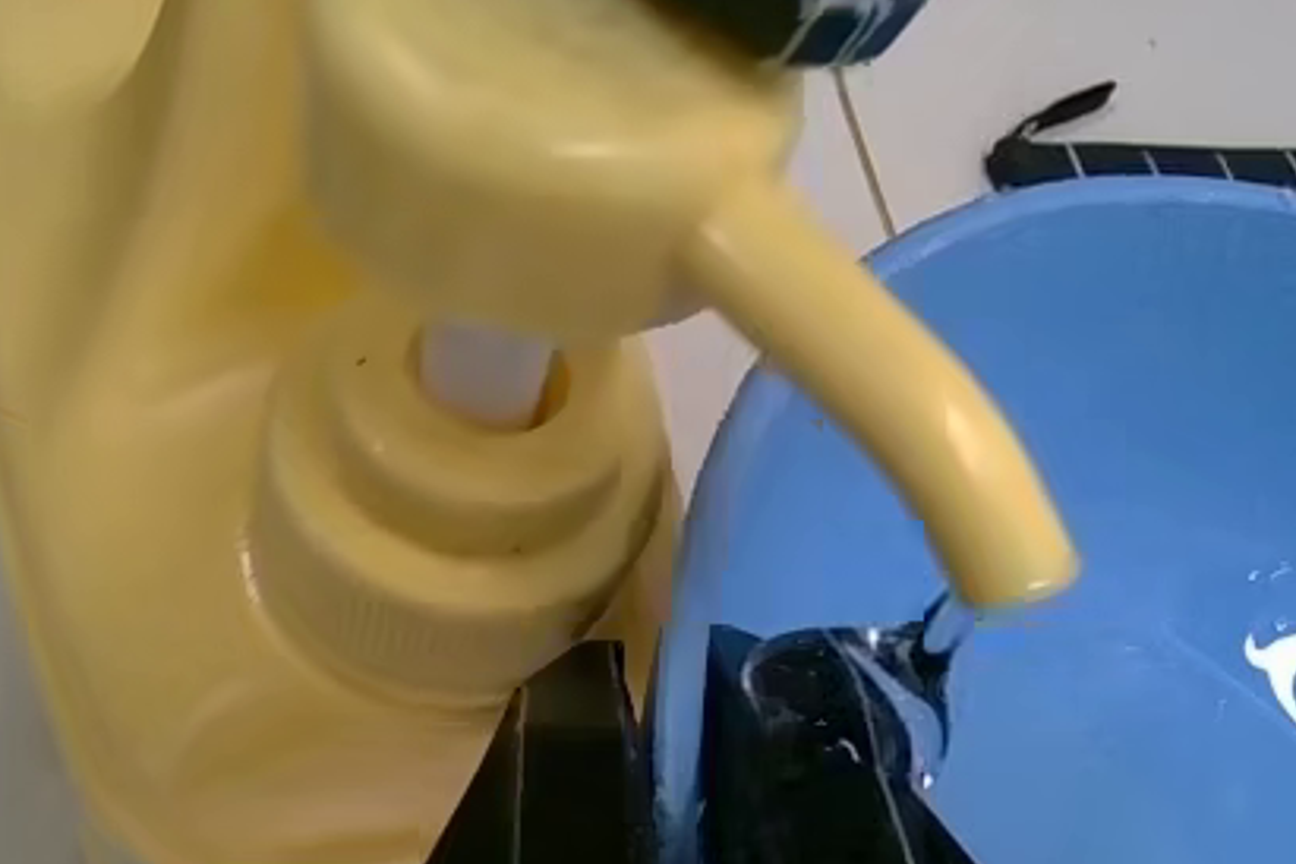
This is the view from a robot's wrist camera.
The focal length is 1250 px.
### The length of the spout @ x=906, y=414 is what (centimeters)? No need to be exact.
Along its longest axis, the spout @ x=906, y=414 measures 3 centimeters.

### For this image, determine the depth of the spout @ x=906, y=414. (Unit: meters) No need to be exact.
From the viewpoint of this photo, the spout @ x=906, y=414 is 0.06 meters away.

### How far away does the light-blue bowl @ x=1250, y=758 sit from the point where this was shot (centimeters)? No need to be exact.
Measured from the camera, the light-blue bowl @ x=1250, y=758 is 15 centimeters away.

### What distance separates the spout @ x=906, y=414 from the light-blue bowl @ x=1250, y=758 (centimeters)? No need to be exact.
The spout @ x=906, y=414 and the light-blue bowl @ x=1250, y=758 are 11 centimeters apart.

